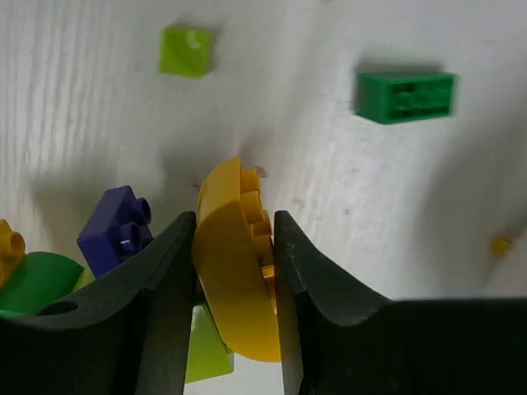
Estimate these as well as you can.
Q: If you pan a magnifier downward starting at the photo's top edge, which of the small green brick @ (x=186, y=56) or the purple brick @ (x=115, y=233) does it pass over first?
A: the small green brick
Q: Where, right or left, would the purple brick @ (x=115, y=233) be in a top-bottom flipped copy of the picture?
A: left
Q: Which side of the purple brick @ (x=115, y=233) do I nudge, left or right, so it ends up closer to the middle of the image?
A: left
